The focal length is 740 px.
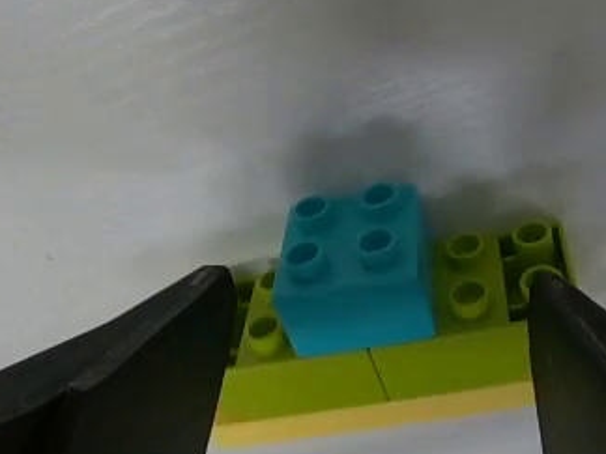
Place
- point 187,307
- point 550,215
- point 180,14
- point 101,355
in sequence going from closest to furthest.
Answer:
point 101,355 < point 187,307 < point 180,14 < point 550,215

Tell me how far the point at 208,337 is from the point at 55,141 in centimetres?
6.7

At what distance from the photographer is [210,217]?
18.4 centimetres

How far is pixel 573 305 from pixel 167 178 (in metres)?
0.101

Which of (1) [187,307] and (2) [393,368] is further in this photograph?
(2) [393,368]

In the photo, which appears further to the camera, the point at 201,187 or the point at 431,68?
the point at 201,187

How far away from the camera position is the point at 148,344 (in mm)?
108

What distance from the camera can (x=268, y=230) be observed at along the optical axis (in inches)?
7.25

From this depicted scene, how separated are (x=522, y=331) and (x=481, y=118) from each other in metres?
0.047

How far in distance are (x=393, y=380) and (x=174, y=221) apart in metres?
0.068

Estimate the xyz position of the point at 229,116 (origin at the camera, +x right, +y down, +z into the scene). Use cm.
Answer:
(-1.6, -2.4, 16.5)

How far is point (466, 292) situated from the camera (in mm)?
155

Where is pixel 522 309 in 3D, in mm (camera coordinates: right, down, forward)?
(47, 18, 153)

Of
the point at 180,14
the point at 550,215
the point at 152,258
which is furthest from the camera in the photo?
the point at 152,258

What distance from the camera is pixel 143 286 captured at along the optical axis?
0.202 meters

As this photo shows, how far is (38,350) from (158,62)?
0.346 ft

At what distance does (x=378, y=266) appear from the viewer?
0.461 feet

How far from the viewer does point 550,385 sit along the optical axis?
0.122 metres

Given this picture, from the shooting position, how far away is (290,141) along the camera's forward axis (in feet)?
0.547

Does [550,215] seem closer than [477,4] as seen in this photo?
No

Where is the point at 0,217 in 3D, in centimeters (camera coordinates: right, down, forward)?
(-7.3, -0.2, 19.1)

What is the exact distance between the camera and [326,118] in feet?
0.531

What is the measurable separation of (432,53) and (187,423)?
0.279ft
